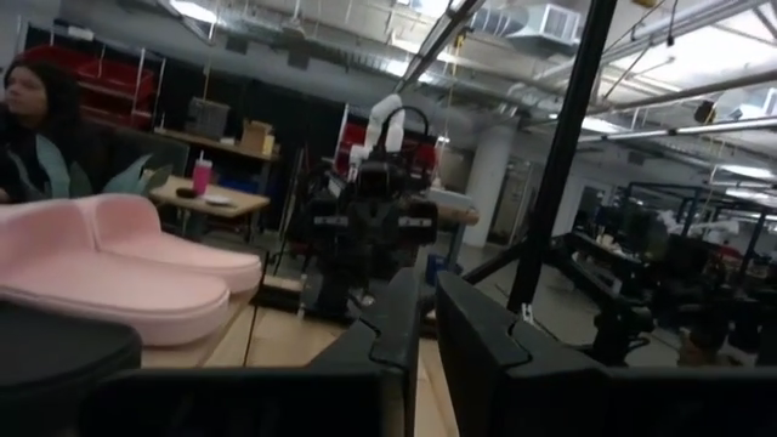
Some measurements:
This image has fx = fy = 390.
Quick one: is the black slide located at (63, 351) leftward of the tool tip?
[A] No
[B] Yes
[B] Yes

Does the pink slide located at (123, 216) lie closer than 69 centimetres to the tips of the claw?
[A] No
[B] Yes
[B] Yes

How much reach is still needed along the approach axis to get level with the black slide located at (63, 351)?
[A] 8.2 centimetres
[B] 3.2 centimetres
[C] 5.1 centimetres
[C] 5.1 centimetres

Which vertical adjustment, up or down in the camera picture, aims the jaws straight at the black slide located at (63, 351)?
[A] down
[B] up
[A] down

